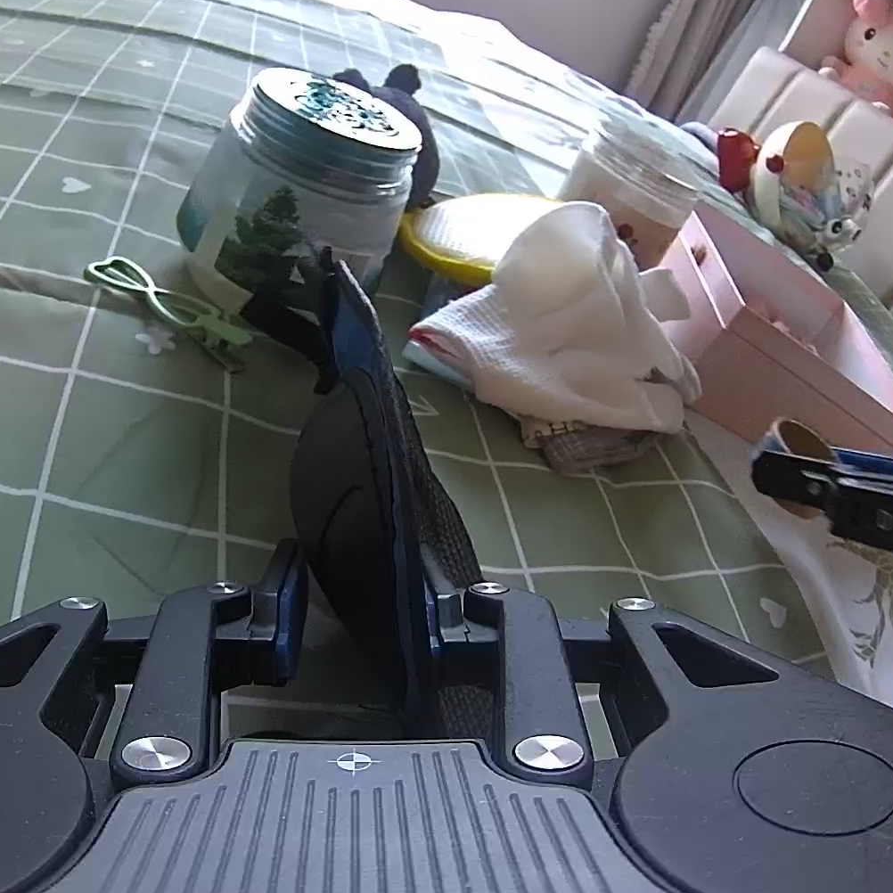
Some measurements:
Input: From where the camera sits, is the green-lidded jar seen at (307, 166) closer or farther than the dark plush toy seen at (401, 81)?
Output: closer
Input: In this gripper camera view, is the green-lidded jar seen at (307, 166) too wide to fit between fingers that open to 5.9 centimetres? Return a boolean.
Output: True
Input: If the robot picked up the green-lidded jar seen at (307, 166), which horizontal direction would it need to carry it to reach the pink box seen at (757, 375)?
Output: right
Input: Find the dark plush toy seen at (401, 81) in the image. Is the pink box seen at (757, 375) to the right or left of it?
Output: right
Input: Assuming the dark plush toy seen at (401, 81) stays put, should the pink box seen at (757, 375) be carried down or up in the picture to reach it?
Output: up
